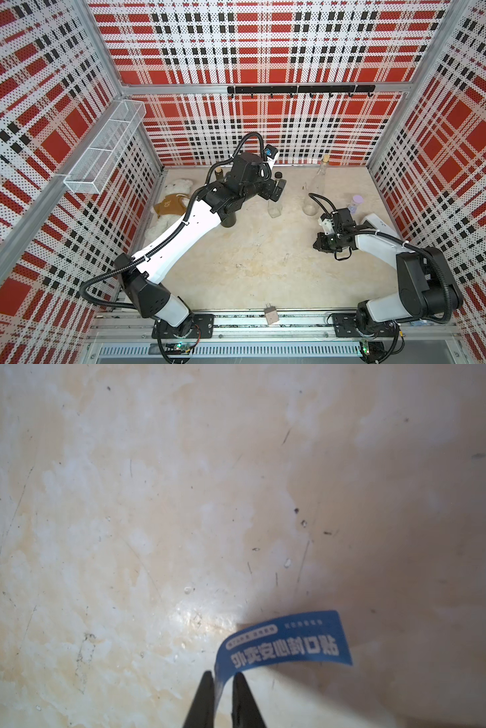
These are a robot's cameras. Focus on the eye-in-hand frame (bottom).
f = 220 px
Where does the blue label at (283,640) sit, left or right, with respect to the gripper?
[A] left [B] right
B
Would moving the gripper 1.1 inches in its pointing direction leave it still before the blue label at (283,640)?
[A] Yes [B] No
B
